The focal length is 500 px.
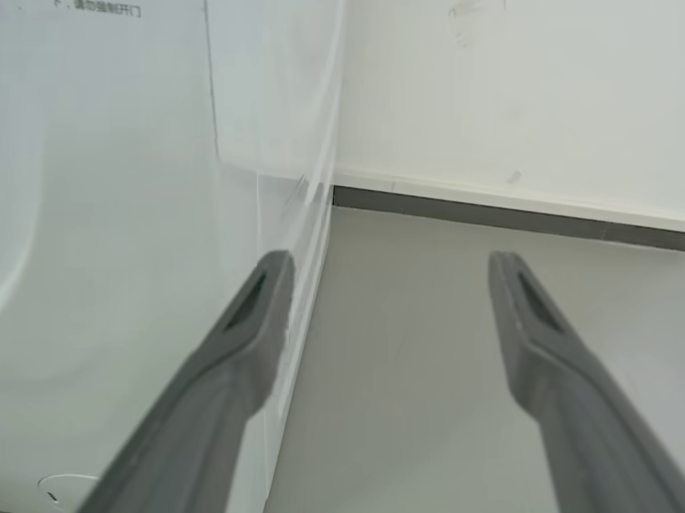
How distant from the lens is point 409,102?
2.595 ft

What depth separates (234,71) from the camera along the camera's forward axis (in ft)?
0.633

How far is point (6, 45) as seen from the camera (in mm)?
196

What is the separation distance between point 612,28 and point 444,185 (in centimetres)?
35.3

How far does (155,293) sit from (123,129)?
87 millimetres

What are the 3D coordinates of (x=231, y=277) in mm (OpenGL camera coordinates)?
(-53, -9, -244)

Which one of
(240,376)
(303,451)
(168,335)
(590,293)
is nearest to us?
(240,376)

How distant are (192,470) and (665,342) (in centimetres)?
82.7

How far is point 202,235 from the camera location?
222mm

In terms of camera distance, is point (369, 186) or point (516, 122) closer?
point (516, 122)

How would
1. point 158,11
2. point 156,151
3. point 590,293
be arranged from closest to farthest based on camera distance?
point 158,11, point 156,151, point 590,293

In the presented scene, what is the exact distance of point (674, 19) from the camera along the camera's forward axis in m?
0.647

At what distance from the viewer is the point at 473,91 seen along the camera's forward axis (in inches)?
30.04

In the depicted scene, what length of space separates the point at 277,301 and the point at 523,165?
2.666 feet

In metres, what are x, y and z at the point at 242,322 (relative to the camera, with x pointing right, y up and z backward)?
(-0.019, -0.012, -0.096)

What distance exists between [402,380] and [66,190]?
0.505 m

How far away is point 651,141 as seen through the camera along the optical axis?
0.765 m

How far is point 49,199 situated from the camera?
218 millimetres

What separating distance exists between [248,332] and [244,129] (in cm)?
14.5

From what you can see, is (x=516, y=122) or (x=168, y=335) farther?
(x=516, y=122)

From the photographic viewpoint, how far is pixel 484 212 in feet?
2.940

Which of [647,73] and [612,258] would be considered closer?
[647,73]

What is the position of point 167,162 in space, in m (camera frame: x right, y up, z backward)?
(-0.069, 0.037, -0.200)
